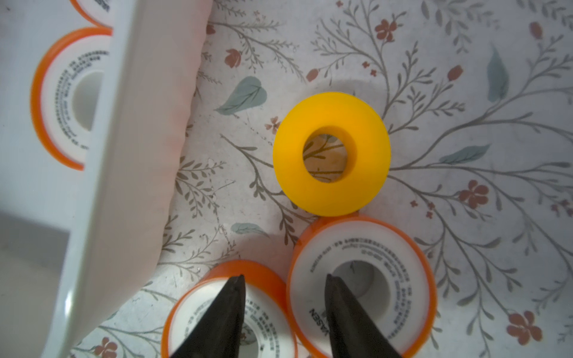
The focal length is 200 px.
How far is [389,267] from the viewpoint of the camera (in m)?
0.10

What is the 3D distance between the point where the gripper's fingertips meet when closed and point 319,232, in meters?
0.03

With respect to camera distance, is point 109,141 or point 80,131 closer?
point 109,141

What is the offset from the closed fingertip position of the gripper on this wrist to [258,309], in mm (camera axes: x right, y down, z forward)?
(-14, 14, 8)

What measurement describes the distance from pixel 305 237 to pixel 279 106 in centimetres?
7.7

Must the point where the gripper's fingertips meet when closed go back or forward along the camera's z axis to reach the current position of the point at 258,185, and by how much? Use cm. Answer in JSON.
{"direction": "forward", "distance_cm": 3.3}

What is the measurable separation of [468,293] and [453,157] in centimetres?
7.6

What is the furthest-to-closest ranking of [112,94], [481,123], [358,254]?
[481,123], [358,254], [112,94]

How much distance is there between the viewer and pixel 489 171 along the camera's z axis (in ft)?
0.39

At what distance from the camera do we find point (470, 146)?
4.74 inches

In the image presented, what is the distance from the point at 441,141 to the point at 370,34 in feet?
0.25

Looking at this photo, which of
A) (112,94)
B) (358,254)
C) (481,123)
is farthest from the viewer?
(481,123)

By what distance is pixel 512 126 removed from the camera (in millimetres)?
119

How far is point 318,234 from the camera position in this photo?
102 millimetres

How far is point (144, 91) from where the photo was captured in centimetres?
7.9

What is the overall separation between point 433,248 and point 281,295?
9.5 cm

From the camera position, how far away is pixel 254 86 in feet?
0.43

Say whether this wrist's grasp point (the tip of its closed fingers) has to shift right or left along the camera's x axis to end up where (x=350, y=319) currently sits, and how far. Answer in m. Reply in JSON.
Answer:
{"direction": "right", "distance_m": 0.023}

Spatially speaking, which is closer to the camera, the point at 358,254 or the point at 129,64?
the point at 129,64

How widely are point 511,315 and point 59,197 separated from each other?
0.30 m

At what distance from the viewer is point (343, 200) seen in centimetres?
10.0

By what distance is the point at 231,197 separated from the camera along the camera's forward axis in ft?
0.42

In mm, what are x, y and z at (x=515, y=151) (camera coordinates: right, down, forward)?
(137, -13, 118)

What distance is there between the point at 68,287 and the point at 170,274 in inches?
2.66

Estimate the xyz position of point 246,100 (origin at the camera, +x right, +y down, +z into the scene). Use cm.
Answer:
(-2.4, -4.5, 13.0)

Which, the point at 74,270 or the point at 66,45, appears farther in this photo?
the point at 66,45

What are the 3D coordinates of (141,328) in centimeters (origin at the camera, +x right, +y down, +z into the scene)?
(-9.5, 9.5, 13.3)
